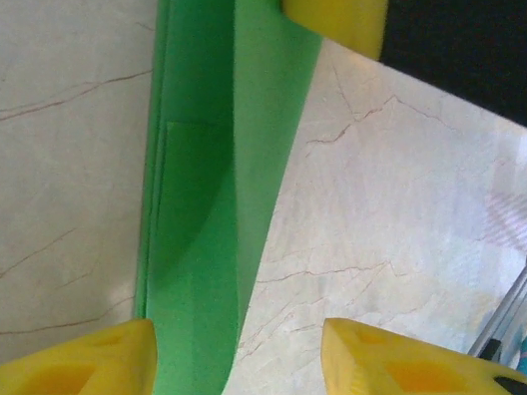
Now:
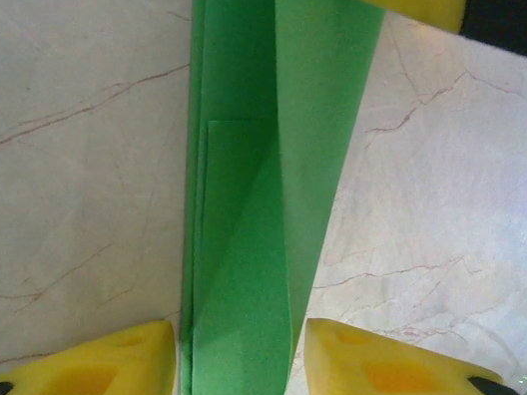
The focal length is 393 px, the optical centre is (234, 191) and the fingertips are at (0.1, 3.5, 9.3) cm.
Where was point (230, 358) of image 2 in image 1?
[180, 343]
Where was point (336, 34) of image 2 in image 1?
[284, 54]
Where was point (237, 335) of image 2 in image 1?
[188, 322]
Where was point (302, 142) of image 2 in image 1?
[250, 147]
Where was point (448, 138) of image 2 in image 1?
[378, 152]
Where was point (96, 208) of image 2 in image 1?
[61, 195]
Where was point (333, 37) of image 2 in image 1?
[281, 56]
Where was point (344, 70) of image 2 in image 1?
[289, 85]
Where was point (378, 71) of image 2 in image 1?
[319, 89]
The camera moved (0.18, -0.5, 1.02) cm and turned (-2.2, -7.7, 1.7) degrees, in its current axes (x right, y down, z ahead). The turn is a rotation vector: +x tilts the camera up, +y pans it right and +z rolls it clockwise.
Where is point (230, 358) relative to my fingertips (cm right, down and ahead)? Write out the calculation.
In image 1: (180, 343)
Lens distortion: small
Corrected for the turn = (180, 343) rotated by (2.2, 7.7, -1.7) degrees = (238, 325)
Parallax in y = 325 − 358 = -33 px
Pixels from centre = 325 − 191 = 134 px
Depth = (focal length × move down − pixels from centre × move ahead) / parallax = (393 × (-0.5) − 134 × 1.02) / (-33) = (-196.5 − 136.68) / (-33) = -333.18 / (-33) = 10.1 cm
Right of the camera = (x − centre x) × depth / focal length = (230 − 234) × 10.1 / 393 = -0.1 cm
Down from the camera = (y − centre y) × depth / focal length = (358 − 191) × 10.1 / 393 = 4.3 cm
Offset = (right, down, depth) − fingertips = (-0.1, 4.3, 10.1) − (0.1, 3.5, 9.3) = (-0.2, 0.8, 0.8) cm
Would the fingertips close on that exact spot? maybe
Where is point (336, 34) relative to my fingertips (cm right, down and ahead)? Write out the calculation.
In image 1: (284, 54)
Lens distortion: small
Corrected for the turn = (284, 54) rotated by (2.2, 7.7, -1.7) degrees = (336, 31)
Parallax in y = 31 − 34 = -3 px, too small to triangulate
Estimated depth ≈ 9.7 cm
Right of the camera = (x − centre x) × depth / focal length = (336 − 234) × 9.7 / 393 = 2.5 cm
Down from the camera = (y − centre y) × depth / focal length = (34 − 191) × 9.7 / 393 = -3.9 cm
Offset = (right, down, depth) − fingertips = (2.5, -3.9, 9.7) − (0.1, 3.5, 9.3) = (2.4, -7.4, 0.4) cm
Would the fingertips close on that exact spot? no
